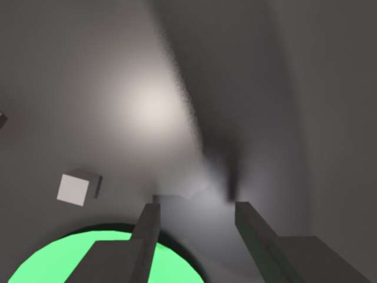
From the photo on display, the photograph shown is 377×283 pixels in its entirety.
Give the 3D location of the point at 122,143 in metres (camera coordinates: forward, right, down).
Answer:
(0.167, -0.054, 0.001)

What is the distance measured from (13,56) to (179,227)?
19.1 cm

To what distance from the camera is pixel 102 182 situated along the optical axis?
0.558ft

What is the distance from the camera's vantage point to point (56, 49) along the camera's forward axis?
16.0 cm

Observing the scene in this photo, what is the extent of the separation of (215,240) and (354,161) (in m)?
0.134

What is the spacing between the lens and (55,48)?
16.0 centimetres

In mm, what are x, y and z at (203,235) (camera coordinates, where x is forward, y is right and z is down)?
(176, 12, 81)

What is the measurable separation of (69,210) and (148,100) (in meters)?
0.113

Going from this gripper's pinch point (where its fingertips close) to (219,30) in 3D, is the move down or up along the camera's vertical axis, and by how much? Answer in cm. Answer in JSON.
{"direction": "up", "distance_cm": 14.0}

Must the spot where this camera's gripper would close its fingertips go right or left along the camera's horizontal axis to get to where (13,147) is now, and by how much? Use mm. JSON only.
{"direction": "left", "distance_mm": 150}

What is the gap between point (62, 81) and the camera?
162 millimetres

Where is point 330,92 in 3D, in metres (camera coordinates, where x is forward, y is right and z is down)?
(0.166, 0.115, -0.039)

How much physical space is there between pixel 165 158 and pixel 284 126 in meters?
0.101

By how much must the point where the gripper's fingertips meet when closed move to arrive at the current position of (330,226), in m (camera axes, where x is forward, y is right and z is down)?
(0.026, 0.116, 0.020)

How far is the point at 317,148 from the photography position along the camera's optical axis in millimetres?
170

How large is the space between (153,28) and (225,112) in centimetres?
8.6

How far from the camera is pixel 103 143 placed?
0.549ft

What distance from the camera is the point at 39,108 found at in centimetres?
16.4

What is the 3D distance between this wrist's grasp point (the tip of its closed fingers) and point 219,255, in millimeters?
57

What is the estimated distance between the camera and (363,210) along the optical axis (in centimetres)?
17.5

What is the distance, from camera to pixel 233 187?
0.564 feet

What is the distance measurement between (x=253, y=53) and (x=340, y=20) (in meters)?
0.073
